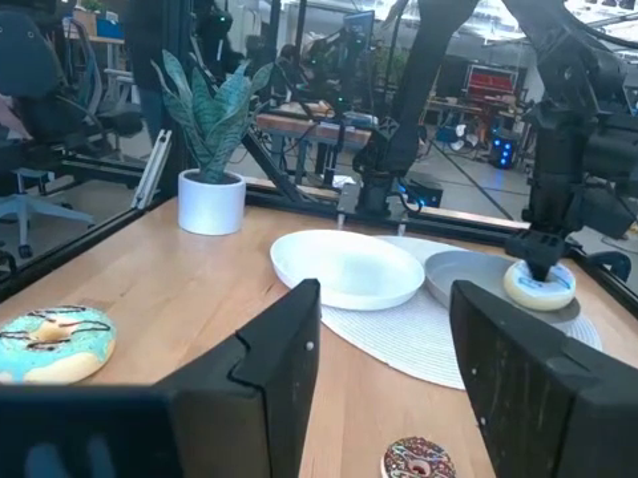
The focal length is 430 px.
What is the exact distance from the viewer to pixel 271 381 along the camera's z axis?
6.5cm

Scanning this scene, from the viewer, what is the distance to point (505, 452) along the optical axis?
0.076 meters

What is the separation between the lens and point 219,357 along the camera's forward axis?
0.069 meters

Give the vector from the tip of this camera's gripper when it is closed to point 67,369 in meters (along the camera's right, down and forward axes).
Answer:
(-0.196, 0.076, 0.208)

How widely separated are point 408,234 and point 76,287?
1.664ft

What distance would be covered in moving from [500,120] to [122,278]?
4319 mm

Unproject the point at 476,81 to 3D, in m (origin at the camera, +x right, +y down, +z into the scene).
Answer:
(1.506, -1.504, 4.039)

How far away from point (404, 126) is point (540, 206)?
0.875ft

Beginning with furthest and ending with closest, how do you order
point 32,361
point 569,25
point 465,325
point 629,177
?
point 569,25 > point 629,177 > point 32,361 > point 465,325

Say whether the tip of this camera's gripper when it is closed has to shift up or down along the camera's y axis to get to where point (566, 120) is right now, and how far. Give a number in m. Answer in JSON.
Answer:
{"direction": "up", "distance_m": 0.145}

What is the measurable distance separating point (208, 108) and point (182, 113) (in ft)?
0.115

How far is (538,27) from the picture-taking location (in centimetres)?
46.9

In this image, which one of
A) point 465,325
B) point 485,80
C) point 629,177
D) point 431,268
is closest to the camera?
point 465,325

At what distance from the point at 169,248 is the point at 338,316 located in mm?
244

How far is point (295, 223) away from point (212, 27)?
340mm

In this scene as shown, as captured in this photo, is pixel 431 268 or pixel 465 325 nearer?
pixel 465 325

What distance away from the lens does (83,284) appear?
455 mm

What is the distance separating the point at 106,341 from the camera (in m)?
0.343

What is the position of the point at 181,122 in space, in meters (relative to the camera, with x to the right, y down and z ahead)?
(-0.191, -0.162, 0.610)

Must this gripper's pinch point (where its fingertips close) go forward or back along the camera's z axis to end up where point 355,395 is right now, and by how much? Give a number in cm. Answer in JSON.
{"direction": "forward", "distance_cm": 24.6}

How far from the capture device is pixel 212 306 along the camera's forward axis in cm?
44.9

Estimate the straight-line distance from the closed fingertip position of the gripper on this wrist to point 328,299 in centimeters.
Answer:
36.2

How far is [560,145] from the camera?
1.490ft

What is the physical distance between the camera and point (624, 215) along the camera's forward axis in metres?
0.460

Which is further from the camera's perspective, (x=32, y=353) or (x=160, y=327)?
(x=160, y=327)

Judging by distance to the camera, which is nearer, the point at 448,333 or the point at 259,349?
the point at 259,349

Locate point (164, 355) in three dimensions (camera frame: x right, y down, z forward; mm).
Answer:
(-130, 98, 371)
